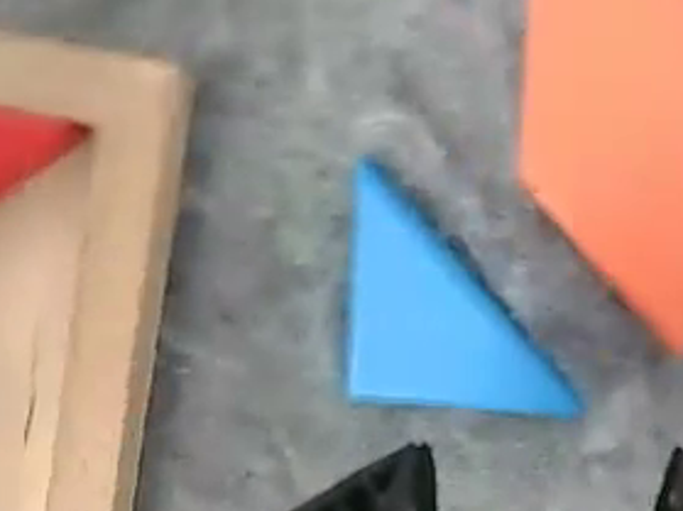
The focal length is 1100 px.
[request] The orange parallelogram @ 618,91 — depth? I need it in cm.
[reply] 14.9 centimeters
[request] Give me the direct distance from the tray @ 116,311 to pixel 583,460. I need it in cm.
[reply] 7.0 centimeters
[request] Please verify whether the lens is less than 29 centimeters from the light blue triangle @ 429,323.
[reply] yes
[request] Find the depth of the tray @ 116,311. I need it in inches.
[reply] 6.3 inches
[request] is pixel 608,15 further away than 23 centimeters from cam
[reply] no
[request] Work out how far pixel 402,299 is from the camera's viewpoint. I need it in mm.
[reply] 155 millimeters
